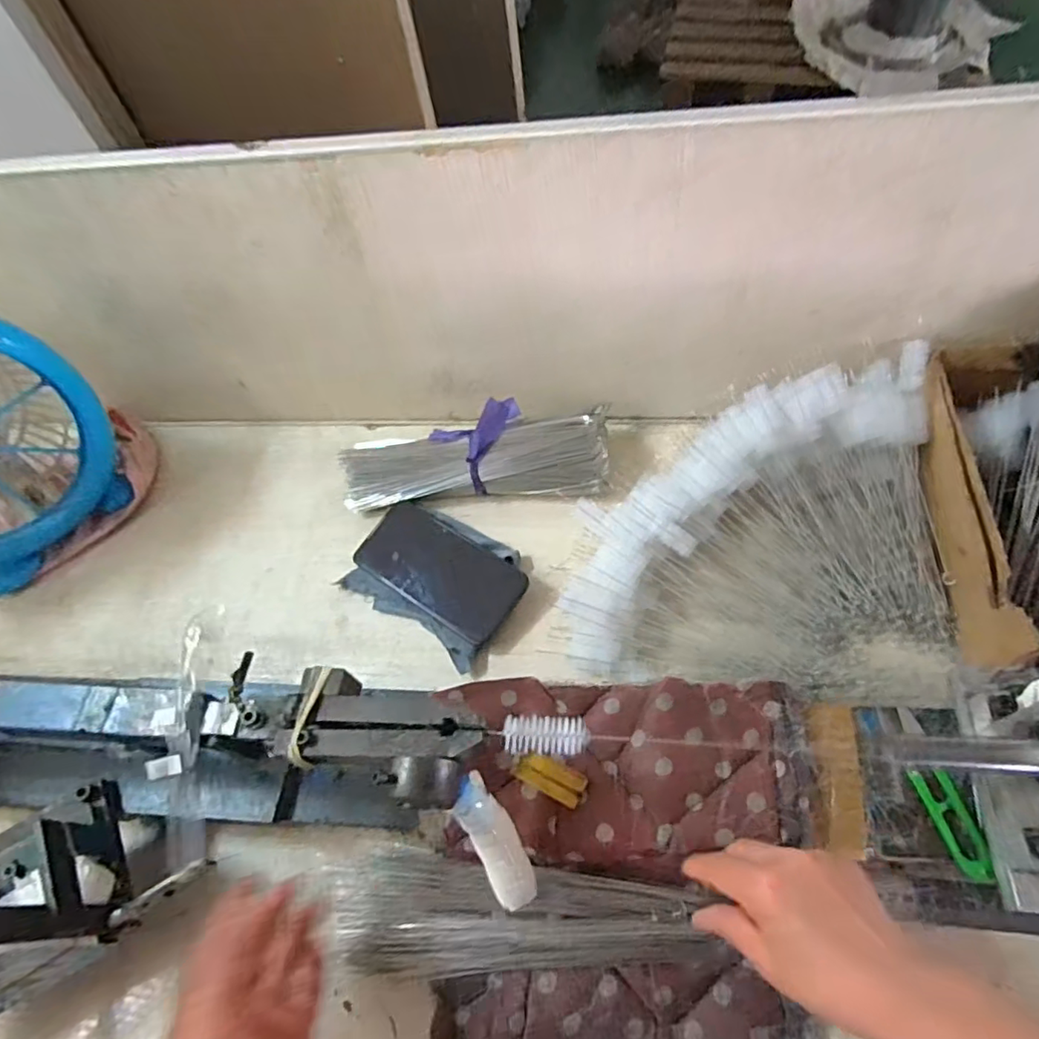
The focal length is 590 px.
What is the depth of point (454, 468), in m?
0.534
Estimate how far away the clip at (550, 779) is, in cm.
40.3
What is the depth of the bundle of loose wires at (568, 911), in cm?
41.3
